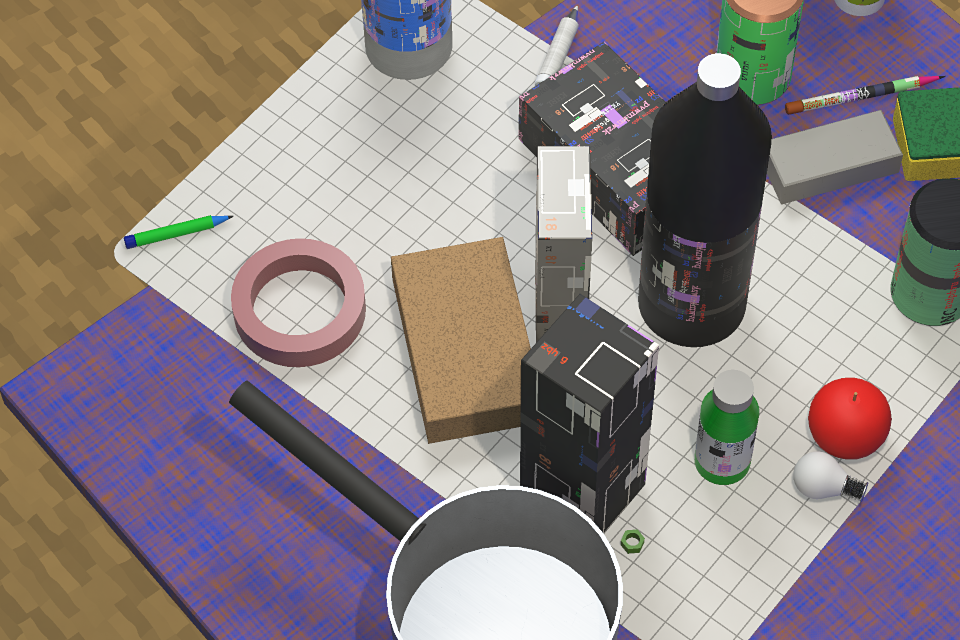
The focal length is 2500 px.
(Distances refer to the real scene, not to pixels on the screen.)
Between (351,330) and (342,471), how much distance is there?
7.63 inches

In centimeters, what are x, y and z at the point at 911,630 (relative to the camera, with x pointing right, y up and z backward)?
(32.4, -23.4, -188.4)

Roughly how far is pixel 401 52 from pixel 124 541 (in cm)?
48.1

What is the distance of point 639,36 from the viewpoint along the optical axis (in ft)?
7.135

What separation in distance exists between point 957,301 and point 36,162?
139.2 cm

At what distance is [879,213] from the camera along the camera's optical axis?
2077mm

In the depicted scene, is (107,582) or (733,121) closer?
(733,121)

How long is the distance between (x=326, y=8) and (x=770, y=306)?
1247 millimetres

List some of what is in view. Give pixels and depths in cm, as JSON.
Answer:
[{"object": "box", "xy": [562, 231], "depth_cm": 185.8}, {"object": "bulb", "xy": [825, 478], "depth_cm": 191.2}]

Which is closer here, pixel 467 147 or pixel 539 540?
pixel 539 540

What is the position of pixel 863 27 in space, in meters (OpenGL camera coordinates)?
(0.333, 0.254, -2.177)

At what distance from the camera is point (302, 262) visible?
6.702 feet

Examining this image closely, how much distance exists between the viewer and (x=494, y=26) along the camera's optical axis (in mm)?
2181

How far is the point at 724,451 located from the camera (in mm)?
1900

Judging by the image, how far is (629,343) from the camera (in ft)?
5.788

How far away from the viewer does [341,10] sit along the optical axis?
3.137 metres

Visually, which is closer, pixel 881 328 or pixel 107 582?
pixel 881 328

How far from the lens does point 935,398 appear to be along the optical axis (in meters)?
1.985
